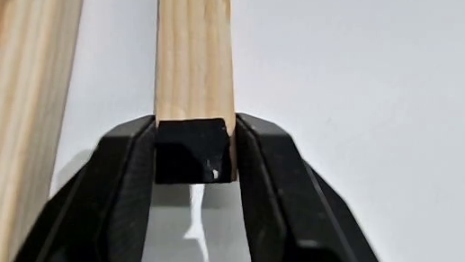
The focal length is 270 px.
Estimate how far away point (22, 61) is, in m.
0.089
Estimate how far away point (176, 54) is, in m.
0.103
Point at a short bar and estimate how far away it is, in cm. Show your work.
Pixel: (193, 7)
Opposite edges: (157, 28), (229, 27)
Span in the image = √((229 − 157)² + (28 − 27)²) = 72 px
True span ≈ 2.8 cm
Distance = focal length × true span ÷ span in the image = 270 × 2.8 ÷ 72 = 10.5 cm
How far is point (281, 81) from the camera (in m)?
0.109
